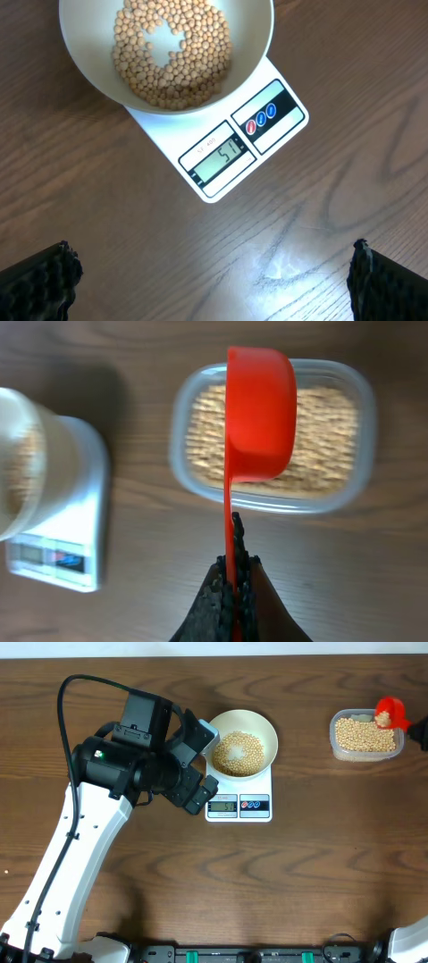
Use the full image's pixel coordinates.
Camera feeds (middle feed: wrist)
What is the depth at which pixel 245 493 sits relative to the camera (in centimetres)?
24.3

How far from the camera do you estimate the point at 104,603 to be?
1.231 feet

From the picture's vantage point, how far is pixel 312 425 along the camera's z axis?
0.784ft

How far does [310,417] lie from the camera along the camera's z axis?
240mm

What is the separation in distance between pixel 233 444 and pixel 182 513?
234 millimetres

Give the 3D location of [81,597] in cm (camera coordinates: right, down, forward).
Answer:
(-17.5, 15.5, 39.1)

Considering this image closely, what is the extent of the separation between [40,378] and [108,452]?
183mm

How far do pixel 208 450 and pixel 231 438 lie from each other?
0.15m

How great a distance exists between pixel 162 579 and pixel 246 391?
285 millimetres

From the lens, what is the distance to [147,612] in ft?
1.14

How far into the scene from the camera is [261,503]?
231 millimetres

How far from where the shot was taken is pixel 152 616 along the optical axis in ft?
1.14

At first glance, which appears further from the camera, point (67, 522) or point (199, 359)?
point (67, 522)

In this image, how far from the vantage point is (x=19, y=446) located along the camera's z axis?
389 mm

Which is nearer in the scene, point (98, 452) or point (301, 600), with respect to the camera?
point (301, 600)

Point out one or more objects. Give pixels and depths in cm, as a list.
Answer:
- scale [56,545]: 38.9 cm
- red scoop [259,414]: 11.0 cm

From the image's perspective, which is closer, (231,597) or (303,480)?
(231,597)

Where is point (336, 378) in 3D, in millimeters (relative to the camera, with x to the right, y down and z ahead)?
(94, -79, 215)
